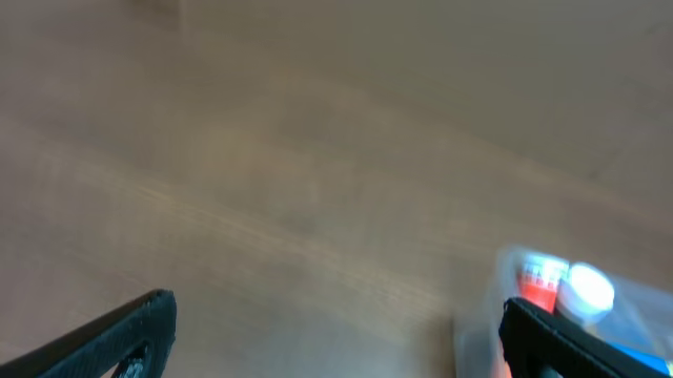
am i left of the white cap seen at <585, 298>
yes
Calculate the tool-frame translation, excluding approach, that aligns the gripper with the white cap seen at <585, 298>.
right: 16.9 cm, then down: 9.6 cm
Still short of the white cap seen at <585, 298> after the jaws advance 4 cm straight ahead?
yes
